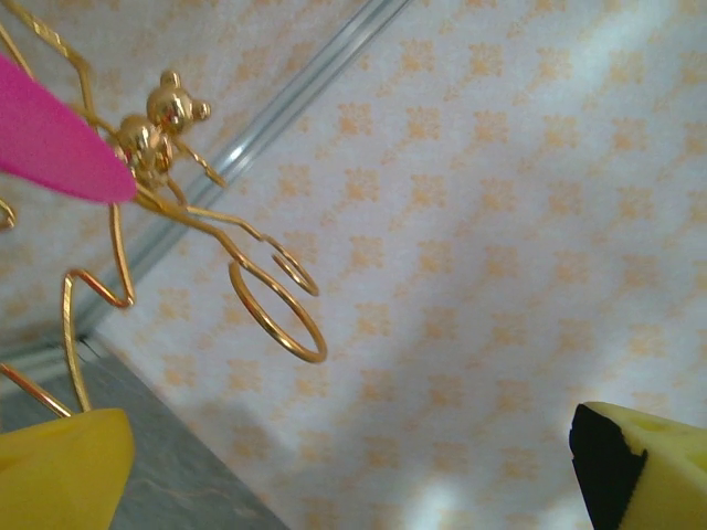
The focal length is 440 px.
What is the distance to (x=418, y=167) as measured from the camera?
600 mm

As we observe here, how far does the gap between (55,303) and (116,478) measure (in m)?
0.56

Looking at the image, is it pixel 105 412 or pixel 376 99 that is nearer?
pixel 105 412

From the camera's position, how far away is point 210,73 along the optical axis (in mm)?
427

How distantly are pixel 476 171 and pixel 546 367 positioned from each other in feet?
0.94

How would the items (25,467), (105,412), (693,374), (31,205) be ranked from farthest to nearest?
(693,374) > (31,205) > (105,412) > (25,467)

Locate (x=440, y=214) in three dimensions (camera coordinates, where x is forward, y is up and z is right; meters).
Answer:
(0.598, 0.071, 0.127)

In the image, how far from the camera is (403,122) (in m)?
0.60

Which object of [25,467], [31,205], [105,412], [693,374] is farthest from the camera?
[693,374]

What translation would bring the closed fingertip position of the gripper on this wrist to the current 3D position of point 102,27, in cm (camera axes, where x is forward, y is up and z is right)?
(20.3, 19.9, -17.1)

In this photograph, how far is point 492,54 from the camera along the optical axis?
1.946 ft

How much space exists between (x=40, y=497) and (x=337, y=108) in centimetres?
59.7

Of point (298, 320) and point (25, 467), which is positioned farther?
point (298, 320)

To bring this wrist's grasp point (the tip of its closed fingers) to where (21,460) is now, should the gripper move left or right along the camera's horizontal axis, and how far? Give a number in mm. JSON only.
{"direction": "left", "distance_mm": 55}

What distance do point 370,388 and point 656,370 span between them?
1.277 feet

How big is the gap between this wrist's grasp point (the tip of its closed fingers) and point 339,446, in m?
0.56

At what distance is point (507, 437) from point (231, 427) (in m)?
0.39

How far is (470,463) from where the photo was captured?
603mm

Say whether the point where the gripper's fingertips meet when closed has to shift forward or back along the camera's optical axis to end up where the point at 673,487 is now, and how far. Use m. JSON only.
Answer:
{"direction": "back", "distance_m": 0.030}

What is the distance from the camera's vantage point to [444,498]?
23.75 inches

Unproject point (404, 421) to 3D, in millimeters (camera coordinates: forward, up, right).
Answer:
(606, -217, 79)

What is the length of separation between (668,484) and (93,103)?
41.5 cm

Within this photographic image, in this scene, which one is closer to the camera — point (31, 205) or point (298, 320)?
point (31, 205)

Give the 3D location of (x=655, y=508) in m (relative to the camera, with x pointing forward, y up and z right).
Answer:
(0.068, -0.038, 0.048)

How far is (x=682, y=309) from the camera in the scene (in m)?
0.58

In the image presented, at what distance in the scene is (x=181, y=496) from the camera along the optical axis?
1.605 ft

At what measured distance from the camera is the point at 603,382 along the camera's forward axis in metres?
0.59
